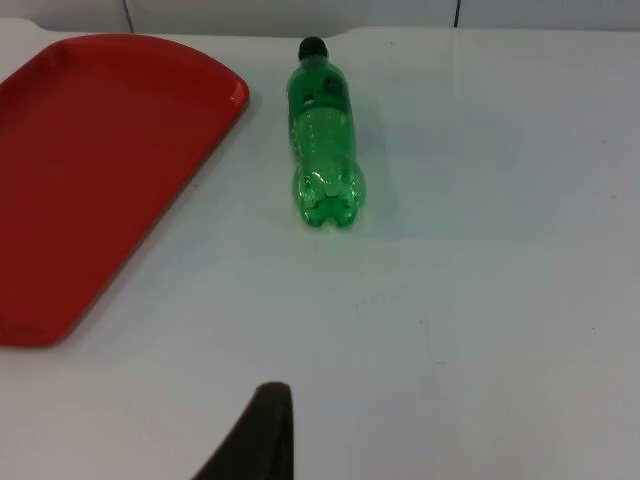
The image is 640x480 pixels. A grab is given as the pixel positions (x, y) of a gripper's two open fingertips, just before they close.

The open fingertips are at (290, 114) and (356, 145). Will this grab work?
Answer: No

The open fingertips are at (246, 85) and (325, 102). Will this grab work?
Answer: No

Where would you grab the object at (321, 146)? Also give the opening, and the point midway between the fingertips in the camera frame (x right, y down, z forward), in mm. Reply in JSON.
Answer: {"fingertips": [[277, 121], [360, 114]], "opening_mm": 78, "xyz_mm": [0, -129, 562]}

